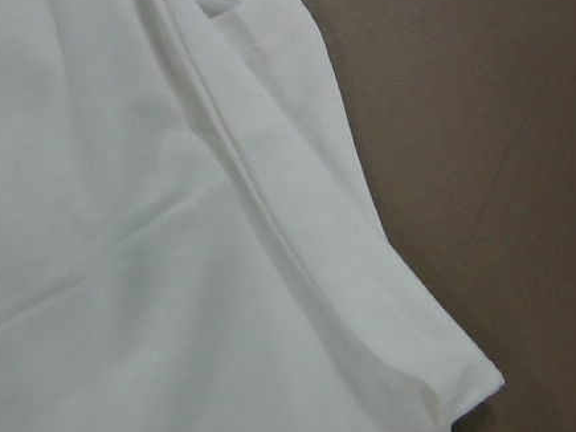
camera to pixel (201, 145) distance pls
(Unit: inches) About 10 inches
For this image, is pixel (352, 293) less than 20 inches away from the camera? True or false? True
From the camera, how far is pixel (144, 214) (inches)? About 10 inches
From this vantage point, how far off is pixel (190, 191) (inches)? About 10 inches
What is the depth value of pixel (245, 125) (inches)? About 11 inches
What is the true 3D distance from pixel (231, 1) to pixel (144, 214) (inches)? About 4 inches
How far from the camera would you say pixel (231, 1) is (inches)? About 11 inches
